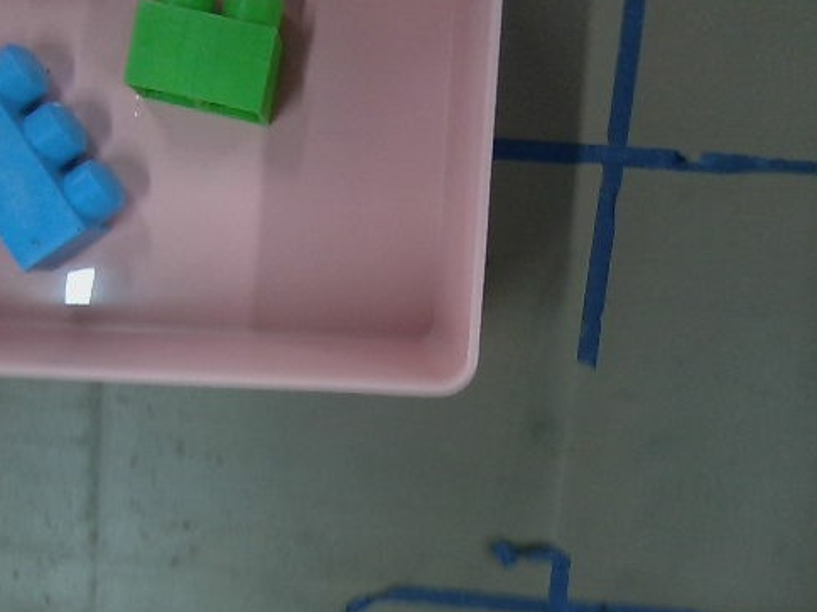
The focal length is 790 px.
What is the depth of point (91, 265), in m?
0.40
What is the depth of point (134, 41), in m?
0.35
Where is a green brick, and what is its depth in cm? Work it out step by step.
Location: (206, 59)
Edge pixels: (133, 30), (281, 56)
Apparent size = √((281 − 133)² + (56 − 30)²) = 150 px
Real size ≈ 6.6 cm
Distance from the camera = focal length × real size ÷ apparent size = 790 × 6.6 ÷ 150 = 34.8 cm
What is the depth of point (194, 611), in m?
0.43
